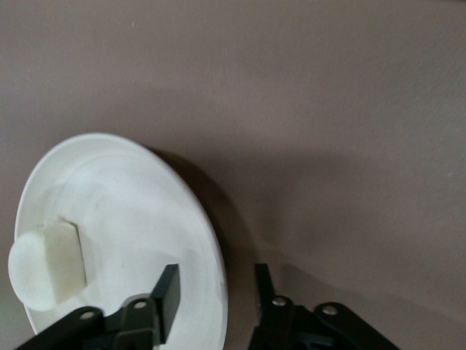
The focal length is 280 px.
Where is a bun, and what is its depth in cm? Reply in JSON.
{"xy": [47, 266], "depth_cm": 20.6}
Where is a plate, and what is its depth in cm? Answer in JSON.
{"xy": [131, 211], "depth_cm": 20.4}
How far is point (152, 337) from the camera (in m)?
0.089
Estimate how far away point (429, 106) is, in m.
0.134
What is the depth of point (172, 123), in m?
0.194
